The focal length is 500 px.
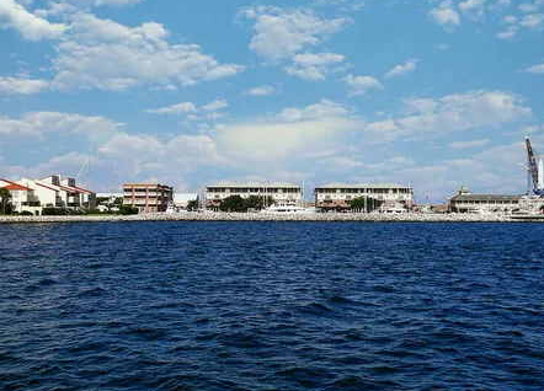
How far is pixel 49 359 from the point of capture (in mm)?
15107

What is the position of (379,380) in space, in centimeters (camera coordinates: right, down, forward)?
(288, 496, 1329)

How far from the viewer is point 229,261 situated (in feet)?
141

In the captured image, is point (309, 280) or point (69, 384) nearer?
point (69, 384)

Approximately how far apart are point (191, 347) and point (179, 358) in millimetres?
1181

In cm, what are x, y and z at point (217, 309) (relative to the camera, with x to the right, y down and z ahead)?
(-243, 510, 2247)

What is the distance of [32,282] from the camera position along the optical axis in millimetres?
29972

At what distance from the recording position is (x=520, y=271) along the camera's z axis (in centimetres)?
3713

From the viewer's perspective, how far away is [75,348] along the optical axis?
16245 mm

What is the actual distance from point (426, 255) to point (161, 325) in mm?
35839

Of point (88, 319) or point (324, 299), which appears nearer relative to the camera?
point (88, 319)

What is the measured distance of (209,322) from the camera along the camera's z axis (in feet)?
64.9

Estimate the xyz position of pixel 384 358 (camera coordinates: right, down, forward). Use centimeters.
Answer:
(345, 500, 1520)

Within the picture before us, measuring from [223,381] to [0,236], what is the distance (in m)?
69.4

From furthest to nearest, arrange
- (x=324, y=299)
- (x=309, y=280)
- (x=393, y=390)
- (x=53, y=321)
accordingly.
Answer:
(x=309, y=280)
(x=324, y=299)
(x=53, y=321)
(x=393, y=390)

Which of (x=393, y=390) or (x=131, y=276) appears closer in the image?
(x=393, y=390)

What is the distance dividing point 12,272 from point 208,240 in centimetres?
3739

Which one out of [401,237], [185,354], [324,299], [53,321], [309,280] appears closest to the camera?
[185,354]

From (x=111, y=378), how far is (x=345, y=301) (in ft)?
43.7

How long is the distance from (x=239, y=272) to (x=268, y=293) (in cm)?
896

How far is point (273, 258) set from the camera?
45.1 metres

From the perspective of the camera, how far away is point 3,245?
188ft

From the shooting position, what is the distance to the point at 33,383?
13135 millimetres
